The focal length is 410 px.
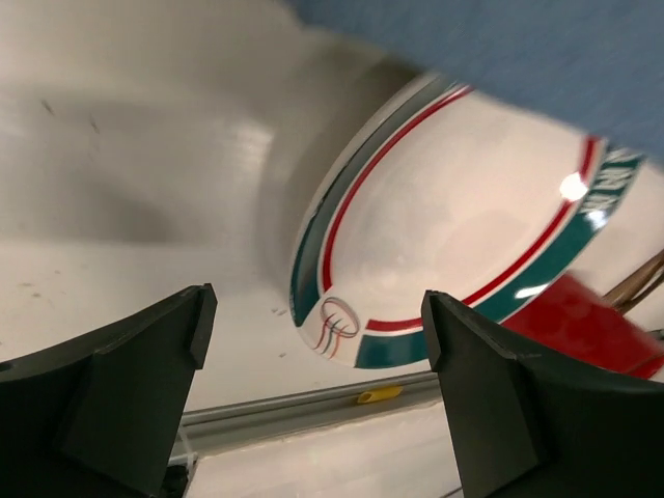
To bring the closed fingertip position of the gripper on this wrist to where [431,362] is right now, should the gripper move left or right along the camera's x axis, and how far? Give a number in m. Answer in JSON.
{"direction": "right", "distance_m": 0.043}

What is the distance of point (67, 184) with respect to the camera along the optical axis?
0.13 metres

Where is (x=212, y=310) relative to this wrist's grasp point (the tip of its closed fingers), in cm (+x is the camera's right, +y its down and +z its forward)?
(-4.3, 0.7, 1.7)

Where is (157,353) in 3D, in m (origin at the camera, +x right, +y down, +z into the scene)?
(-0.048, 0.027, 0.111)

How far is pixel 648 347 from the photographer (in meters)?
0.26

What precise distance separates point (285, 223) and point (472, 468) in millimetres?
112

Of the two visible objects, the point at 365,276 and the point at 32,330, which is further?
the point at 365,276

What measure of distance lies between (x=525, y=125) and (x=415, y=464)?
445 mm

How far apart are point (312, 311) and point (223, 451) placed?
0.15 m

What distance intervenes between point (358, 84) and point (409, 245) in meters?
0.10

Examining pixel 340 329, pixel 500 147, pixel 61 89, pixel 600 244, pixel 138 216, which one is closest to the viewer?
pixel 61 89

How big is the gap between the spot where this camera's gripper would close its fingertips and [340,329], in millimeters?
71

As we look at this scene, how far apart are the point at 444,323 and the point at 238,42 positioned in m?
0.11

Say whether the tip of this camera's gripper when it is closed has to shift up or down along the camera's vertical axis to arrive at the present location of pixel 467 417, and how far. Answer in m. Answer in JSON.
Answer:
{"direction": "down", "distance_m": 0.027}

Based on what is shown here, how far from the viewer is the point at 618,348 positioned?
0.26 m

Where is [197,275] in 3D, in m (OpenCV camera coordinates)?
(-0.057, 0.010, 0.173)

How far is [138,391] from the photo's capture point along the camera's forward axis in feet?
0.33

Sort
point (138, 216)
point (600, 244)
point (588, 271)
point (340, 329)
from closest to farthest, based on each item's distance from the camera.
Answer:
1. point (138, 216)
2. point (340, 329)
3. point (600, 244)
4. point (588, 271)

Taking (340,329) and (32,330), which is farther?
(340,329)

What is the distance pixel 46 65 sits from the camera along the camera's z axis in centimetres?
10.6

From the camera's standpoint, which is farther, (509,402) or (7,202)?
(7,202)

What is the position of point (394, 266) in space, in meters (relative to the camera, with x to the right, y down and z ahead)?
(0.034, 0.007, 0.224)

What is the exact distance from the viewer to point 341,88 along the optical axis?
14.4 cm

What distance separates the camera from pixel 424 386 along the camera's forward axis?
369 millimetres

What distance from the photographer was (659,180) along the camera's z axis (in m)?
0.29

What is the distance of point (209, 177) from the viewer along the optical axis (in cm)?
14.6

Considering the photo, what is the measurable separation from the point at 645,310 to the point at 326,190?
524 mm
